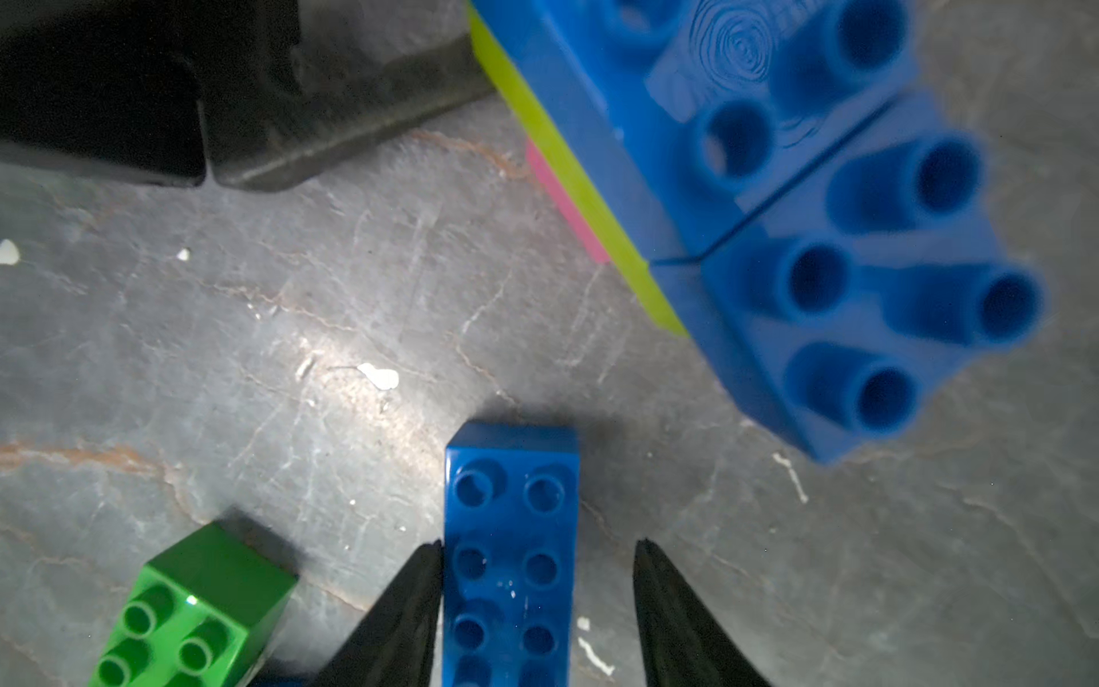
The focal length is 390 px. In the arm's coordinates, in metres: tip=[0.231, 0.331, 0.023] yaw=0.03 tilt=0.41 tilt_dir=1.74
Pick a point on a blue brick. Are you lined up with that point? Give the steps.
Blue brick: pixel (510, 493)
Where the gripper would land: (542, 562)
Gap right in the image ~ -0.006 m
Gap up in the image ~ 0.020 m
Image right, in the arm's axes = (cos(yaw), sin(yaw)) = (cos(0.03), sin(0.03)) = (1.000, 0.030)
Image up, in the arm's axes = (-sin(yaw), cos(yaw)) = (-0.030, 1.000)
Move = gap right * image right + gap up * image up = -0.006 * (1.000, 0.030) + 0.020 * (-0.030, 1.000) = (-0.007, 0.020) m
Goal = tip + move = (0.231, 0.331) + (-0.007, 0.020) = (0.224, 0.351) m
Length of the move = sqrt((-0.007)**2 + 0.020**2) = 0.021 m
Lined up (within 0.02 m)? 0.021 >= 0.02, so no
